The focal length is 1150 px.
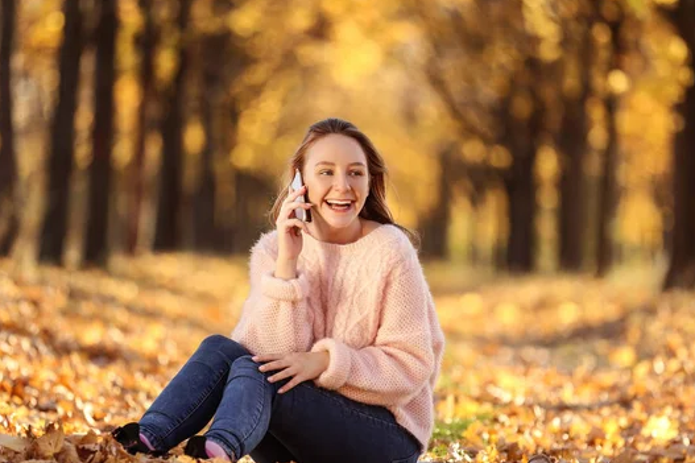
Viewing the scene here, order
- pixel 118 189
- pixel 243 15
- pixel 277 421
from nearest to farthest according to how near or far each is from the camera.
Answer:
pixel 277 421
pixel 243 15
pixel 118 189

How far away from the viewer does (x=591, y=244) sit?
1982 inches

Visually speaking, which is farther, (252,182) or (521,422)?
(252,182)

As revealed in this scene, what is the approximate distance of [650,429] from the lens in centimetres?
766

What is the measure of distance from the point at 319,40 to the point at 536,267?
8.47 meters

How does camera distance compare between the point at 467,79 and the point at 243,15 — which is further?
the point at 467,79

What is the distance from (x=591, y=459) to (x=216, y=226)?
104 ft

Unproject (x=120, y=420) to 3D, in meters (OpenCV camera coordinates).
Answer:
(-1.31, 1.09, 6.65)

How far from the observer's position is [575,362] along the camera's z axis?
12820 mm

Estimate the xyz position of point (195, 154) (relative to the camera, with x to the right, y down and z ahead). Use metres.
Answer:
(-4.72, -2.38, 35.81)

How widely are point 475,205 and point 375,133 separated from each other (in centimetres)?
824

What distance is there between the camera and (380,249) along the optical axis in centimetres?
492

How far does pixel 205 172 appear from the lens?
3082 cm

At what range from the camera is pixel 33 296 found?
12.0 meters

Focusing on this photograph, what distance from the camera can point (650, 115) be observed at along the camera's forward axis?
2748 cm

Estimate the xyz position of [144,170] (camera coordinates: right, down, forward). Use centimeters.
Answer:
(-453, -135, 2569)

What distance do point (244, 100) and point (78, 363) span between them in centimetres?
2748

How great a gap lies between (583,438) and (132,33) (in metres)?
17.5

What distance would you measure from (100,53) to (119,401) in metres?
11.6

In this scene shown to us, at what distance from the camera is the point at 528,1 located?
2291cm

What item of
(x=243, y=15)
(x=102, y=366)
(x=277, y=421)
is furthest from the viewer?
(x=243, y=15)

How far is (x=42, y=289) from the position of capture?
12.5 metres

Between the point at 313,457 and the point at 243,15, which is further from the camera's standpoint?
the point at 243,15
